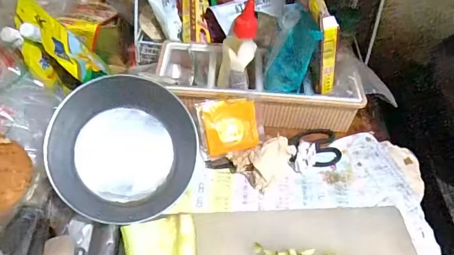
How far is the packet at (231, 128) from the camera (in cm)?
56.5
